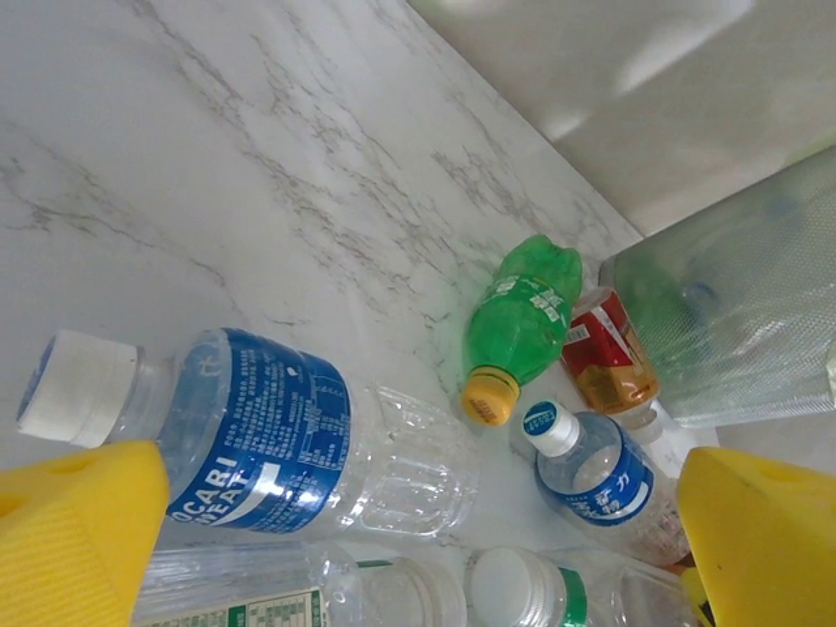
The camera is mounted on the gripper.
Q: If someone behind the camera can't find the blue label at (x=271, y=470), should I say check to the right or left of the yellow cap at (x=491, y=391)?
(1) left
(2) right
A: 1
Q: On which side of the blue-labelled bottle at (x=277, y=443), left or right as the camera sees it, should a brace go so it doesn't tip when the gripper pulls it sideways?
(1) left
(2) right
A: 2
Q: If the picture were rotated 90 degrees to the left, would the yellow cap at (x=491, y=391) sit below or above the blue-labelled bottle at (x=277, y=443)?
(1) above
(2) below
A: 1
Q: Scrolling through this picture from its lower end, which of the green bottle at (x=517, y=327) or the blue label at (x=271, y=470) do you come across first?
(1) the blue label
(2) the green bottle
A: 1
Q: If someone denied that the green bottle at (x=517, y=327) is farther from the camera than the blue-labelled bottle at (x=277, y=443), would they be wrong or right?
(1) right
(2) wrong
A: 2
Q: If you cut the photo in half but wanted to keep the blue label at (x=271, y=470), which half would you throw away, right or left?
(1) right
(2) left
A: 1
